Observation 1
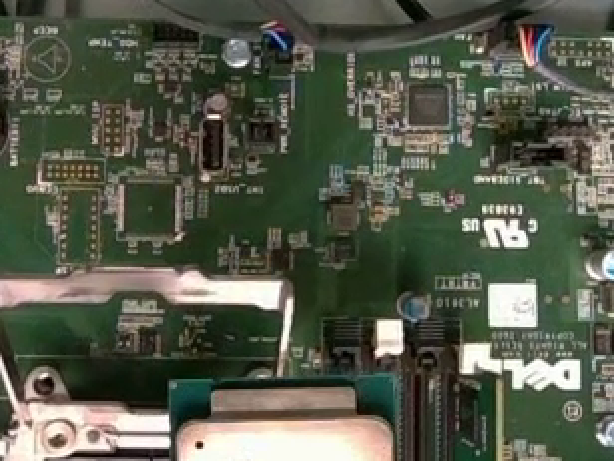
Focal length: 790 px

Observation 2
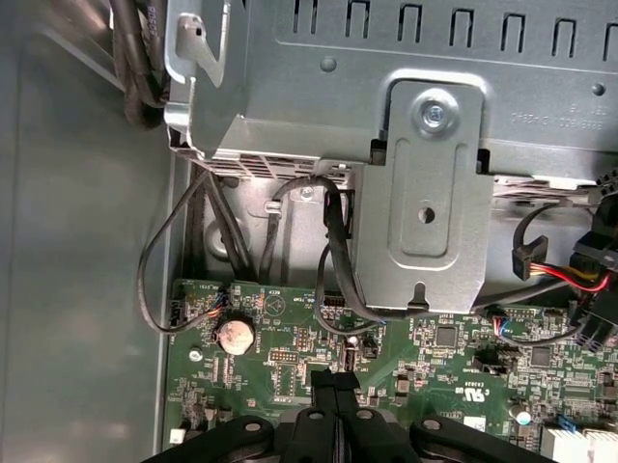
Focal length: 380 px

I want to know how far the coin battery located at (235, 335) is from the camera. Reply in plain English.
Approximately 8.6 in.
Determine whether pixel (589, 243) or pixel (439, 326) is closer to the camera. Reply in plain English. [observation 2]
Closer: pixel (589, 243)
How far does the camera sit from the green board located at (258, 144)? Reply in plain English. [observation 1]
Roughly 8.1 in from the viewpoint.
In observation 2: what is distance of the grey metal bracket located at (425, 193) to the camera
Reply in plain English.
About 5.5 in.
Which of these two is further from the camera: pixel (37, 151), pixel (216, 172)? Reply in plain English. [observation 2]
pixel (216, 172)
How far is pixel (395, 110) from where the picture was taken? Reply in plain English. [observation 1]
8.4 in.
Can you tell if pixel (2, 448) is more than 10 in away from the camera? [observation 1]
No.
